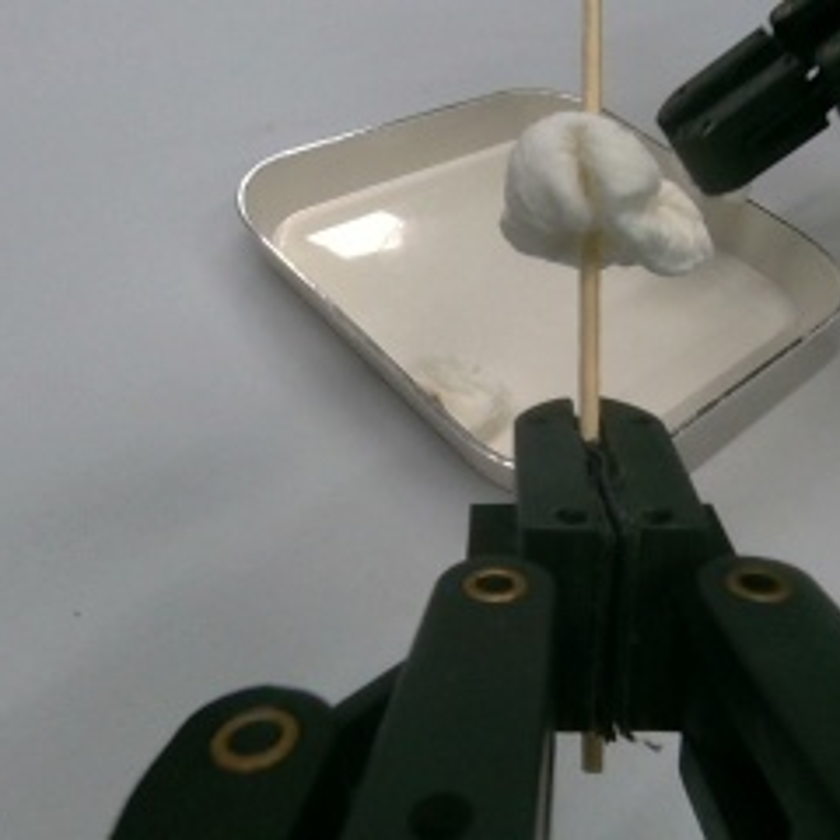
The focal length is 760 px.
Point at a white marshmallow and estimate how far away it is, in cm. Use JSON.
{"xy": [582, 183], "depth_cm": 11.0}
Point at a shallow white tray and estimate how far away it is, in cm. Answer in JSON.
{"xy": [372, 204], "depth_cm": 25.6}
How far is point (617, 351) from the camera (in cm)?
22.6
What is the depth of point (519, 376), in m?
0.213
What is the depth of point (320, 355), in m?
0.209
